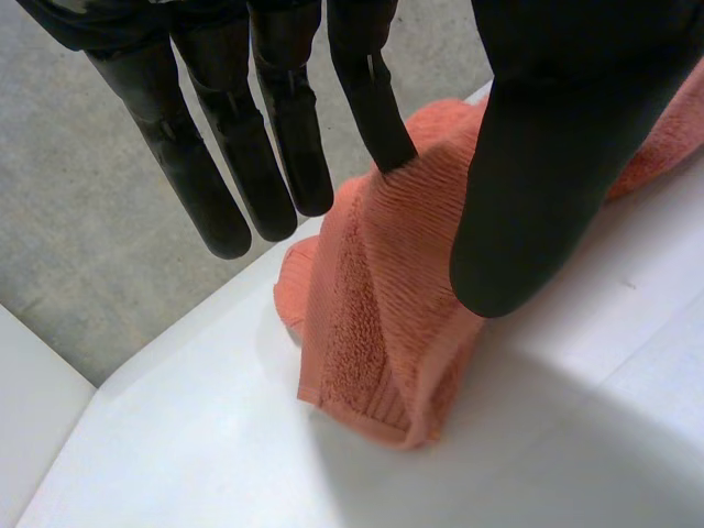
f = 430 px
<question>Determine the distance from the spot at (100, 149) to the spot at (62, 333).
[a] 25.8 cm
[b] 8.8 cm
[c] 15.0 cm</question>
<answer>a</answer>
<question>Find the distance between the spot at (234, 337) and the camera.
[a] 22.2 cm
[b] 15.6 cm
[c] 31.6 cm
[d] 44.9 cm</question>
<answer>d</answer>
<question>What distance separates the spot at (33, 373) from the camera?
[a] 51.8 cm
[b] 30.6 cm</question>
<answer>a</answer>
